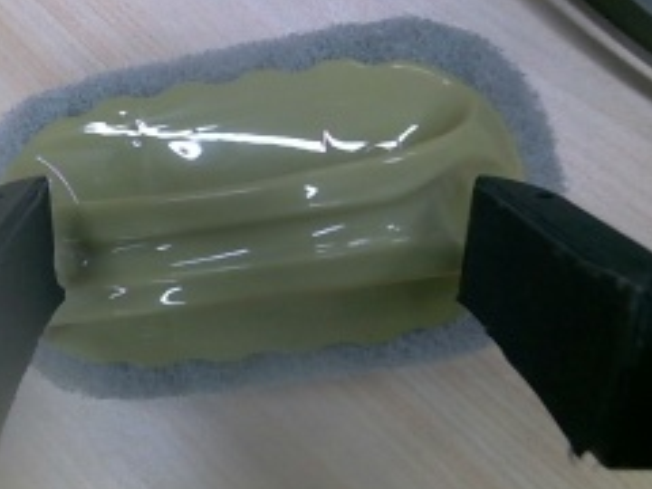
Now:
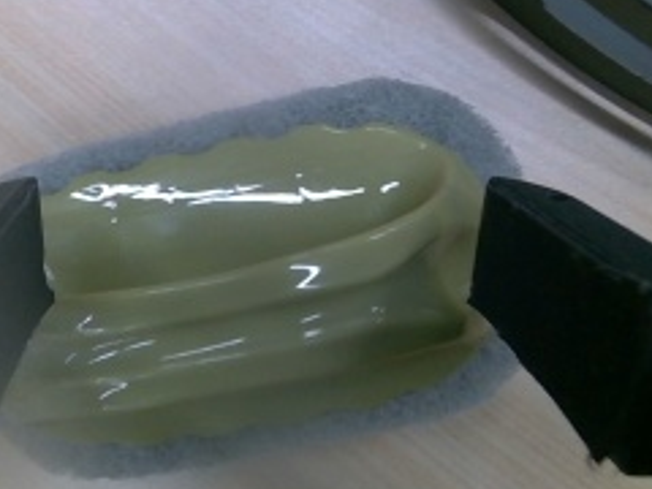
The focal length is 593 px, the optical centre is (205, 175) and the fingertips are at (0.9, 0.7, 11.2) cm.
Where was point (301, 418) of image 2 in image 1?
[308, 348]
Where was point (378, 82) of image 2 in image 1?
[409, 21]
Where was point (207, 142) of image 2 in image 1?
[233, 72]
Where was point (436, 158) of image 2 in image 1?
[460, 96]
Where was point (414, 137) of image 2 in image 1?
[440, 74]
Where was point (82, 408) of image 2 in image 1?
[95, 313]
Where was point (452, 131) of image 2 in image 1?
[479, 73]
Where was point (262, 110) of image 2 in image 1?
[289, 43]
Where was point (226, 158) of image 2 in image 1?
[250, 89]
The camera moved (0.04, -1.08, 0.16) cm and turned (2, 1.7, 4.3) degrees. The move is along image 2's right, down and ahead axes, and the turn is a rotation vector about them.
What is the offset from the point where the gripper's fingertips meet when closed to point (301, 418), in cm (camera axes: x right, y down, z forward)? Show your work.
In image 1: (308, 348)
Lens distortion: small
Without the rotation = (308, 348) rotated by (-2, -1.7, -4.3) degrees = (304, 362)
Parallax in y = 362 − 418 = -56 px
Pixels from centre = 362 − 175 = 187 px
Depth = (focal length × move down − pixels from centre × move ahead) / parallax = (593 × (-1.08) − 187 × 0.16) / (-56) = (-640.44 − 29.92) / (-56) = -670.36 / (-56) = 12.0 cm
Right of the camera = (x − centre x) × depth / focal length = (301 − 205) × 12.0 / 593 = 1.9 cm
Down from the camera = (y − centre y) × depth / focal length = (418 − 175) × 12.0 / 593 = 4.9 cm
From the fingertips = (right, down, depth) − fingertips = (1.9, 4.9, 12.0) − (0.9, 0.7, 11.2) = (1.0, 4.2, 0.8) cm
Between the fingers? no
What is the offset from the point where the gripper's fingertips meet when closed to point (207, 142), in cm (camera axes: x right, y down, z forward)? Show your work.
In image 1: (233, 72)
Lens distortion: small
Without the rotation = (233, 72) rotated by (-2, -1.7, -4.3) degrees = (208, 92)
Parallax in y = 92 − 142 = -50 px
Pixels from centre = 92 − 175 = -83 px
Depth = (focal length × move down − pixels from centre × move ahead) / parallax = (593 × (-1.08) − (-83) × 0.16) / (-50) = (-640.44 − (-13.28)) / (-50) = -627.16 / (-50) = 12.5 cm
Right of the camera = (x − centre x) × depth / focal length = (207 − 205) × 12.5 / 593 = 0.0 cm
Down from the camera = (y − centre y) × depth / focal length = (142 − 175) × 12.5 / 593 = -0.7 cm
From the fingertips = (right, down, depth) − fingertips = (0.0, -0.7, 12.5) − (0.9, 0.7, 11.2) = (-0.9, -1.4, 1.3) cm
Between the fingers? no
